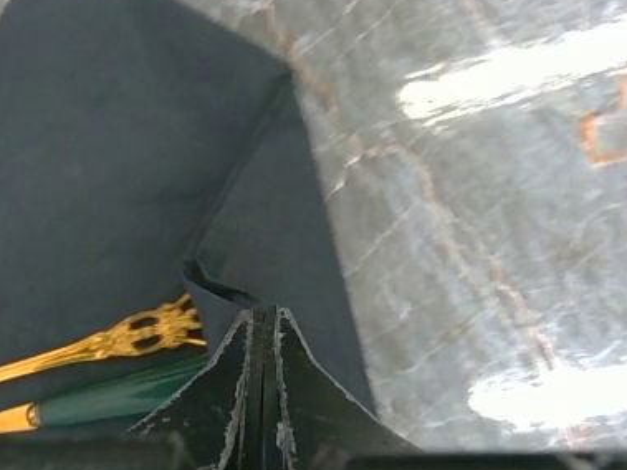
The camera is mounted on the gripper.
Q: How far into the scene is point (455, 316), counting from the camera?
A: It's roughly 18.0 cm from the lens.
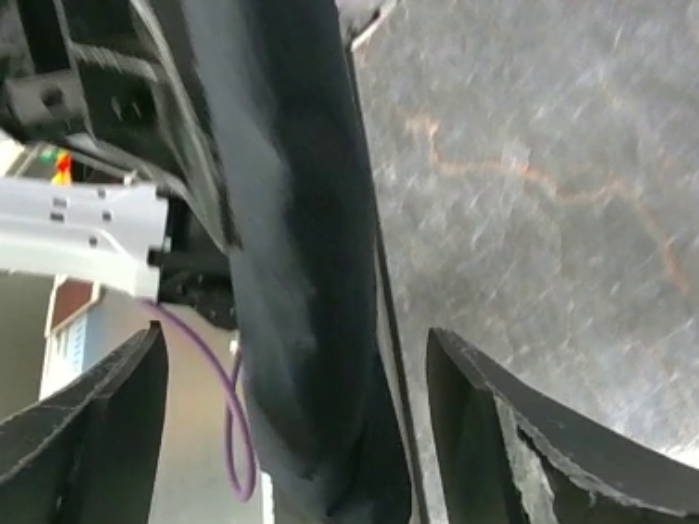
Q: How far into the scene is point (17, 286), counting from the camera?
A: It's roughly 135.3 cm from the lens.
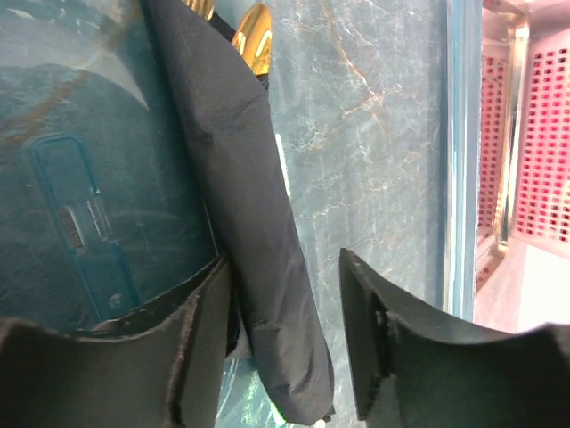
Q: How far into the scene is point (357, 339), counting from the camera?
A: It's roughly 10.4 cm from the lens.
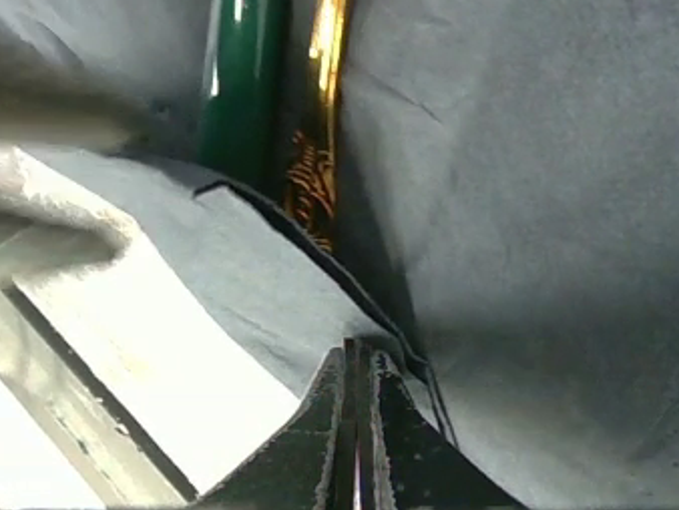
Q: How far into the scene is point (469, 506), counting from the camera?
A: It's roughly 7.8 cm from the lens.
